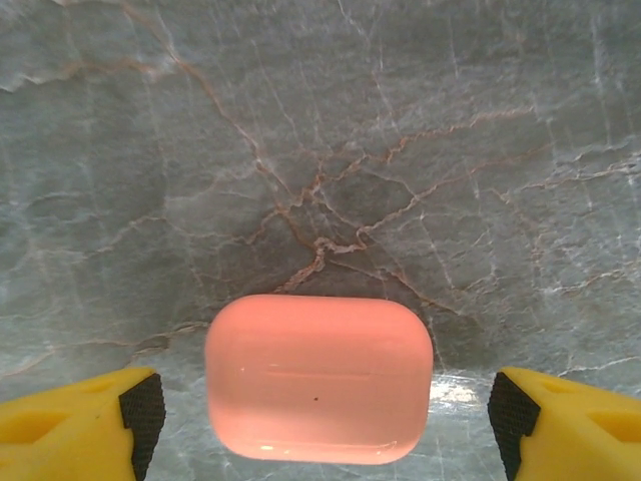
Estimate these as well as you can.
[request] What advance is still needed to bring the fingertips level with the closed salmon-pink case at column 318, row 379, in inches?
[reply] About 0.2in
